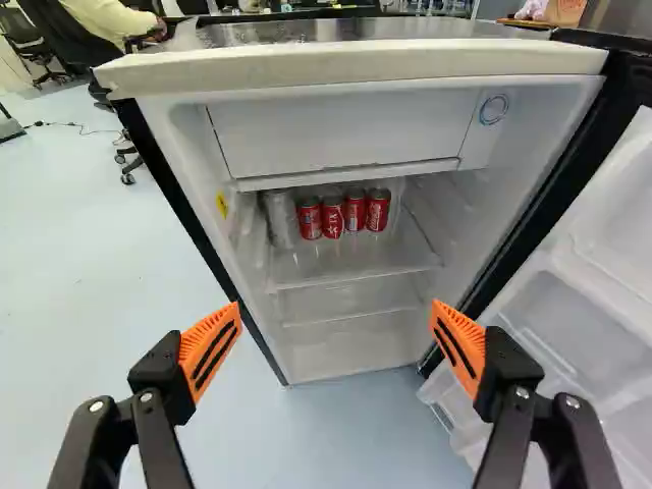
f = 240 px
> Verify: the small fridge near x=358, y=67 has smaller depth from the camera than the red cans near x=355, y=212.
yes
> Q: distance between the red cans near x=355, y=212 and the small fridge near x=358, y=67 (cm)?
41 cm
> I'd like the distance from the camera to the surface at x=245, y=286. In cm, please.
38 cm
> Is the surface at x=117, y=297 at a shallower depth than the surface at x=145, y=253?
yes
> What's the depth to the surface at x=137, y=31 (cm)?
112 cm
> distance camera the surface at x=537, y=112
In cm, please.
28 cm
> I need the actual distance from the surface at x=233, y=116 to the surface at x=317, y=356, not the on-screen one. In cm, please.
64 cm
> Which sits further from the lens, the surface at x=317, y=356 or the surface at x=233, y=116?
the surface at x=317, y=356
